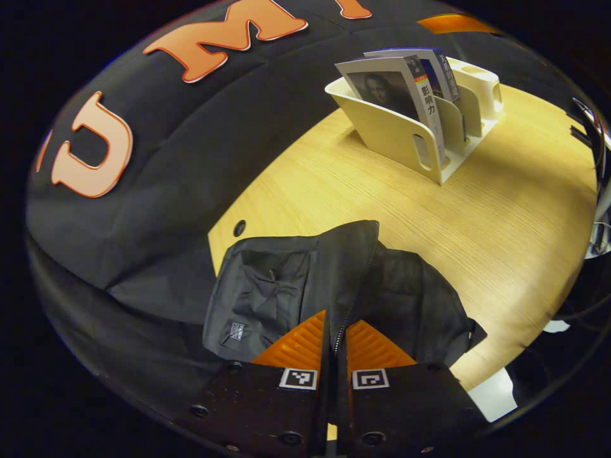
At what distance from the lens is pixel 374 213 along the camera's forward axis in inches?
13.50

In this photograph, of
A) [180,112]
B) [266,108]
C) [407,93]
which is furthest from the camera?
[266,108]

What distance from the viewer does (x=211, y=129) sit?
1.455 ft

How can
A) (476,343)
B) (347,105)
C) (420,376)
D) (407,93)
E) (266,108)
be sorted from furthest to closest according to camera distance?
1. (266,108)
2. (347,105)
3. (407,93)
4. (476,343)
5. (420,376)

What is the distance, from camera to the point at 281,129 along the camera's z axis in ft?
1.791

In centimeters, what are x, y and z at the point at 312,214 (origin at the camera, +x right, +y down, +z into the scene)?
(1.4, -3.4, 42.5)

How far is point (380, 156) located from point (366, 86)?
17.7 cm

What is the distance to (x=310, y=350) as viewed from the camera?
0.287ft

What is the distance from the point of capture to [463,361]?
0.152 m

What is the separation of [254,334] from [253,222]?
1.071ft

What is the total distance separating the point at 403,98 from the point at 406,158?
0.125m

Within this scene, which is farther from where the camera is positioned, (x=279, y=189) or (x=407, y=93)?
(x=279, y=189)

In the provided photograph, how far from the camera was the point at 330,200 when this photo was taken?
0.414 metres

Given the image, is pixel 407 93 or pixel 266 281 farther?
pixel 266 281

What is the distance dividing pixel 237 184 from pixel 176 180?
199mm

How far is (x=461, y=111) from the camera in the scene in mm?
236

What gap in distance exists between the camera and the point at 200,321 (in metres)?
0.623

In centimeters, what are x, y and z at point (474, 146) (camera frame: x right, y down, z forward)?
(32.4, -19.0, 26.4)

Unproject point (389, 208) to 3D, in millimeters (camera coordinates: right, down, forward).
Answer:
(145, -40, 329)

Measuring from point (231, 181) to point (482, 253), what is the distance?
0.654 metres

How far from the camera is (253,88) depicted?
1.333 ft

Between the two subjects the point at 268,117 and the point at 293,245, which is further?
the point at 268,117

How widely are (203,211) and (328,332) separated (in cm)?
63.0
